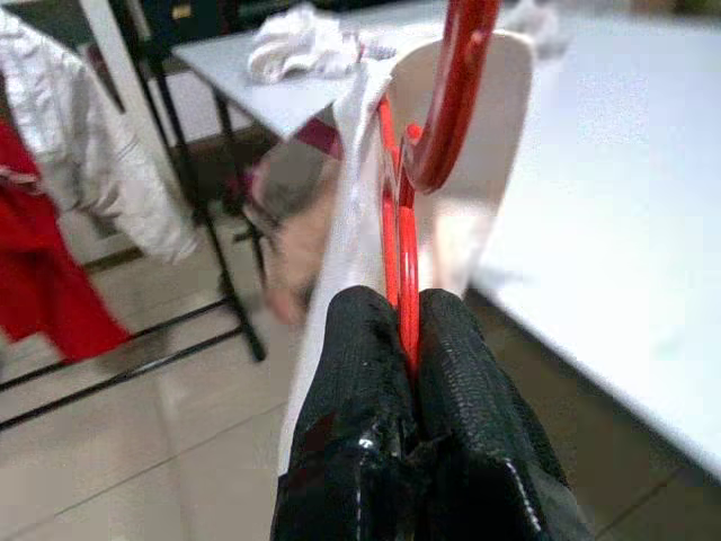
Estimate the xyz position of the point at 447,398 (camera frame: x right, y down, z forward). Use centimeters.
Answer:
(1.3, 1.9, 6.4)

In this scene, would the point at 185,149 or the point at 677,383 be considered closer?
the point at 677,383

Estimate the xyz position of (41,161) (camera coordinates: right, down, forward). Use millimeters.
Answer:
(-545, -174, 789)

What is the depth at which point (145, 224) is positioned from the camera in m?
0.859

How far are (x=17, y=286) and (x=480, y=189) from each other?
0.985m

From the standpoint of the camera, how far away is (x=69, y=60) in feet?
2.416

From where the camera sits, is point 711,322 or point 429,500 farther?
point 711,322

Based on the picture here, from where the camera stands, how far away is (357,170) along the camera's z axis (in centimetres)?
12.5

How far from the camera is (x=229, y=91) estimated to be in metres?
0.608

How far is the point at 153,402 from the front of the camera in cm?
107.0

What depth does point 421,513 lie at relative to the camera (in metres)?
0.061

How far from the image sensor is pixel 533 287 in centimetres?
23.7

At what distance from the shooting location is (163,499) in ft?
2.897

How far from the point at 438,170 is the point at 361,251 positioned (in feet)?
0.185

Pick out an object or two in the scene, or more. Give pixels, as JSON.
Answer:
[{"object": "red hanger", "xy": [433, 123]}]

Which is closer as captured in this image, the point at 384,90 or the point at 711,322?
the point at 384,90

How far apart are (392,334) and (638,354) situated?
0.170 metres

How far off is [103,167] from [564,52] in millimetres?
798
